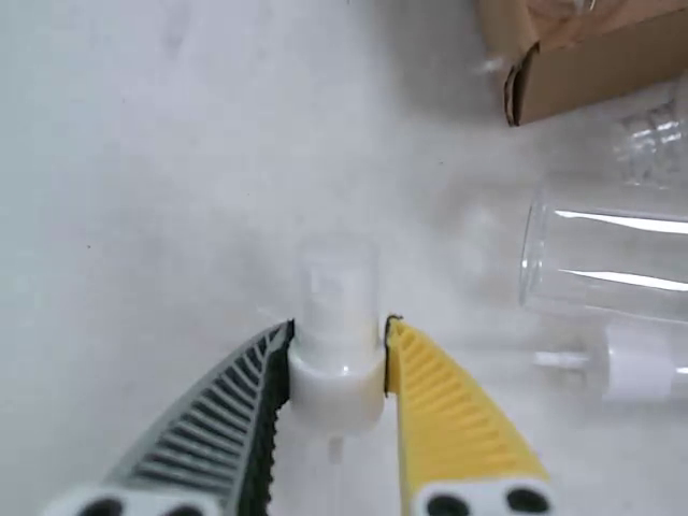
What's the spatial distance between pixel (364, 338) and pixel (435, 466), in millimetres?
~37 mm
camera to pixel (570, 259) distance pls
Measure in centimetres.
~16.4 cm
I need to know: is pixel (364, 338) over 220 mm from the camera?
No
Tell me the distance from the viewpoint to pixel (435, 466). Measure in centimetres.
~8.5 cm
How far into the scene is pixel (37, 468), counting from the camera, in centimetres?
~20.5 cm
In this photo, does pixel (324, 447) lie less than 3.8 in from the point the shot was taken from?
No
